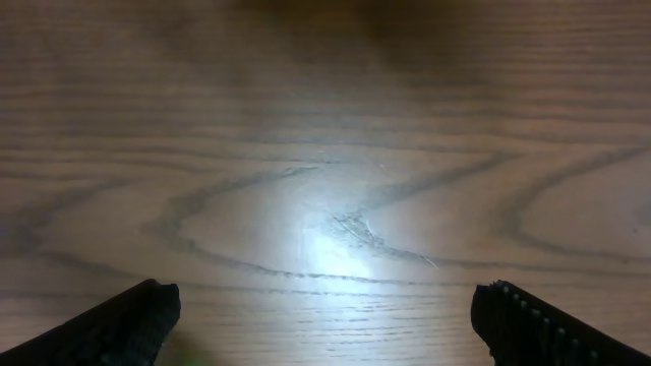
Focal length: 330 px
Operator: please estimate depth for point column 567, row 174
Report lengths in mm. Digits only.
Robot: 195
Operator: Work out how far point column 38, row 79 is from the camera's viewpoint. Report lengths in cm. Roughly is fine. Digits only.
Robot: 17
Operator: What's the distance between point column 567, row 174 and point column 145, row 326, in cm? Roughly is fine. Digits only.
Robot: 22
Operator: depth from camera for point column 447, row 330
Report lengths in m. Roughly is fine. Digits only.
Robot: 0.23
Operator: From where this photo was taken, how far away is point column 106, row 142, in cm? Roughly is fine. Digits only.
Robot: 18
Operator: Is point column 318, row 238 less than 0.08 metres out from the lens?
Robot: No
